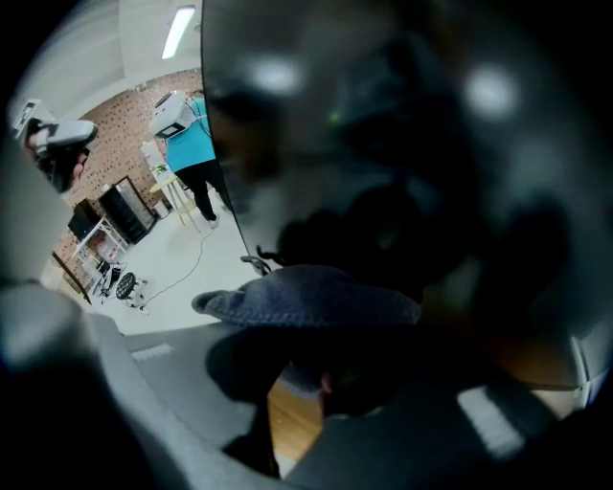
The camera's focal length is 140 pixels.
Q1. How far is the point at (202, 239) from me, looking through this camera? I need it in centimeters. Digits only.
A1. 151.5

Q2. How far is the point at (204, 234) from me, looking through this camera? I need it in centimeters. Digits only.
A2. 156.8

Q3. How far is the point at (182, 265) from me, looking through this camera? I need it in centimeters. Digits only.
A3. 128.1

